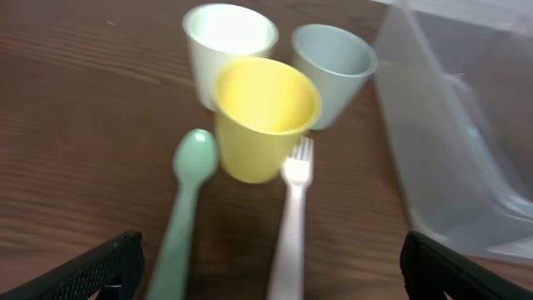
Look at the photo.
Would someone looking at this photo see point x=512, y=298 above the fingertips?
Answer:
No.
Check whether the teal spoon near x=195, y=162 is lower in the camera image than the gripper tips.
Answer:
No.
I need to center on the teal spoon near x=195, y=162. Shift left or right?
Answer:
left
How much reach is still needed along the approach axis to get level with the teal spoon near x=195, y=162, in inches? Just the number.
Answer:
5.3
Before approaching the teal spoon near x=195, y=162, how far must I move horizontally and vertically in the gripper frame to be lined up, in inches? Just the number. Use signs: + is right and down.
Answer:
(-2.4, 1.5)
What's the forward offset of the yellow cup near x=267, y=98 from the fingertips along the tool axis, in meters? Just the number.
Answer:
0.159
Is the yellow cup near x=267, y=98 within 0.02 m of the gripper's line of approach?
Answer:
Yes.
